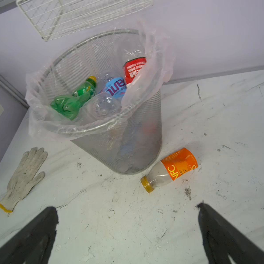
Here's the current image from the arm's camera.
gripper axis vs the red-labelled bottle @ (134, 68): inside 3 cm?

No.

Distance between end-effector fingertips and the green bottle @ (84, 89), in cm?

Approximately 31.3 cm.

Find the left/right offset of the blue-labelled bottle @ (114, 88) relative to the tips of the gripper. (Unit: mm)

Left: 21 mm.

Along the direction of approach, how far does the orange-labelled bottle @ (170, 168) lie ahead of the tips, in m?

Approximately 0.223 m.

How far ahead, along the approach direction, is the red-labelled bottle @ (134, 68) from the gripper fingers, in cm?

Approximately 25.5 cm.

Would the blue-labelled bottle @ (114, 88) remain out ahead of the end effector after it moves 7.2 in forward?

Yes.

